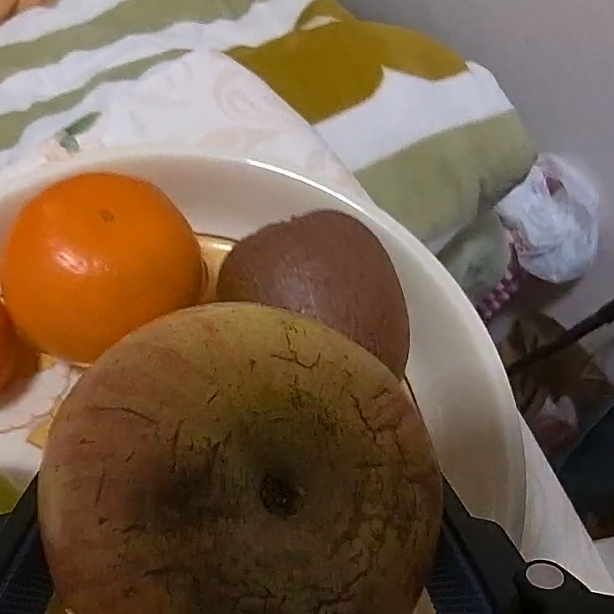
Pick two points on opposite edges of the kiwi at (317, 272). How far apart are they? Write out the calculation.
Real span ~ 5.1 cm
Opposite edges: (241, 240), (406, 310)
Span in the image = sqrt((406 - 241)**2 + (310 - 240)**2) = 179 px
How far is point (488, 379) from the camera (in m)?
0.146
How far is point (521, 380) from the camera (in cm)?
69.5
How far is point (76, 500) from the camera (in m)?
0.067
